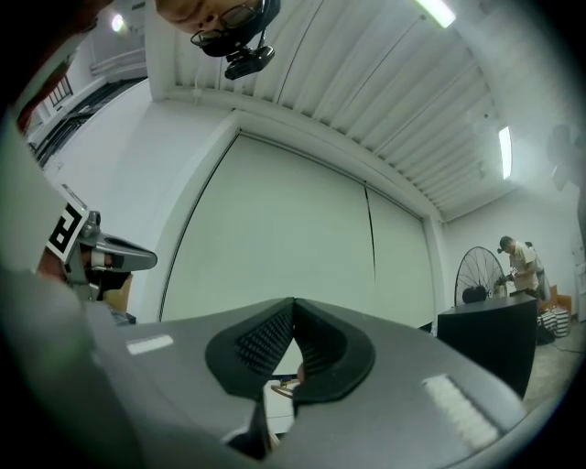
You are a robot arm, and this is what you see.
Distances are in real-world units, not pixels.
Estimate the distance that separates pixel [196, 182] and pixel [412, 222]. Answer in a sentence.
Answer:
Going straight from pixel [196, 182] to pixel [412, 222] covers 298.7 centimeters.
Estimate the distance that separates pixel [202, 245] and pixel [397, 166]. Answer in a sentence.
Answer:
Going straight from pixel [202, 245] to pixel [397, 166] covers 252.8 centimeters.
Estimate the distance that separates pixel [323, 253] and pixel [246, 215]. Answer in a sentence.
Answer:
Going straight from pixel [323, 253] to pixel [246, 215] covers 68.4 centimeters.
